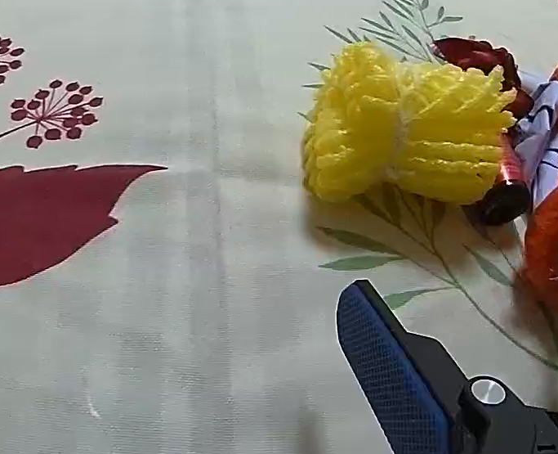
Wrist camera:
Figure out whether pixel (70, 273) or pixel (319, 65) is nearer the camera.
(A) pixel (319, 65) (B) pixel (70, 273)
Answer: (B) pixel (70, 273)
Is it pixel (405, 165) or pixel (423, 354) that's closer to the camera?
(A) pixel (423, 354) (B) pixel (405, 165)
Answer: (A) pixel (423, 354)
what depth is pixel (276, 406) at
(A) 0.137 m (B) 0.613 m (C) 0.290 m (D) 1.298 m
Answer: (A) 0.137 m
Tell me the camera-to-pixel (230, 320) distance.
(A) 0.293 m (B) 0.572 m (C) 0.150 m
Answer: (C) 0.150 m
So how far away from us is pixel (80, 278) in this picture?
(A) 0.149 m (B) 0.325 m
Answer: (A) 0.149 m
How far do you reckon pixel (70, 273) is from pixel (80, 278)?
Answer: 0.004 m
